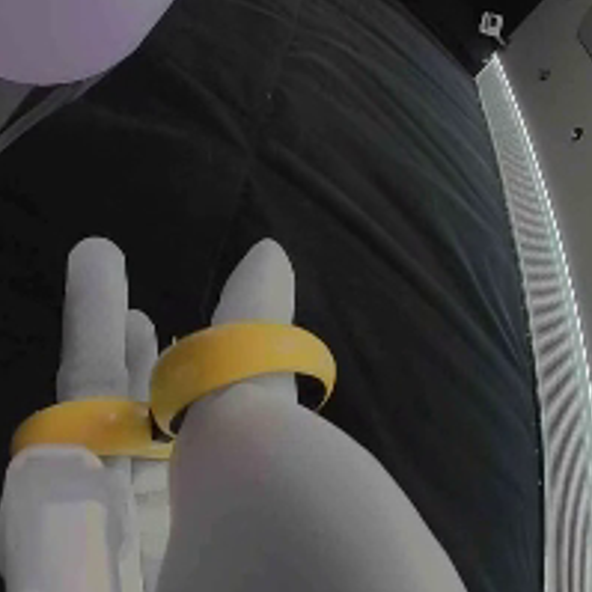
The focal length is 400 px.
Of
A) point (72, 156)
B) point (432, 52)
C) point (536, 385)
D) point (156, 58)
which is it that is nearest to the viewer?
point (72, 156)

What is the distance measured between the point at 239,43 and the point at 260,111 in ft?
0.902

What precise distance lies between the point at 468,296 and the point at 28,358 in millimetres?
1422

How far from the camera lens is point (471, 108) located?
99.64 inches

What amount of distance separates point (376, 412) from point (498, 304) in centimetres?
93.7

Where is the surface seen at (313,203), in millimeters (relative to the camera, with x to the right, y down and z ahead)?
(52, -205, 1126)

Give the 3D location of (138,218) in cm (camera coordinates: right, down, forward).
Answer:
(-31.6, -13.7, 78.5)

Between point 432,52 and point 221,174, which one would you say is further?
point 432,52

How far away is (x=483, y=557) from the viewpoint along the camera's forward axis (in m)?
1.019

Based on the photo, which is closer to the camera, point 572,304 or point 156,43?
point 156,43

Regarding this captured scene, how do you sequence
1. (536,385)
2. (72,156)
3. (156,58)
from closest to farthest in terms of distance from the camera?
(72,156), (156,58), (536,385)

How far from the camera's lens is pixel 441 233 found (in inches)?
59.86

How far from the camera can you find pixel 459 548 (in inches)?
38.46

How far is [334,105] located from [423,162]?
0.475 metres

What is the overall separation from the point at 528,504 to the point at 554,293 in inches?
31.90

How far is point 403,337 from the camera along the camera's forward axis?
3.744ft

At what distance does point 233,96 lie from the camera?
1125 mm

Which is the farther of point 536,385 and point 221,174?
point 536,385

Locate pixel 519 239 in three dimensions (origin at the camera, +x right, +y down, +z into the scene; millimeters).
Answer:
(1158, -281, 1979)

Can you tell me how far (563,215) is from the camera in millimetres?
1812

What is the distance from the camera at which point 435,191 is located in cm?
163.4

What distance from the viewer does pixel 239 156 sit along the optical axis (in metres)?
1.032

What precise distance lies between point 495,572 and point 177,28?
5.329ft
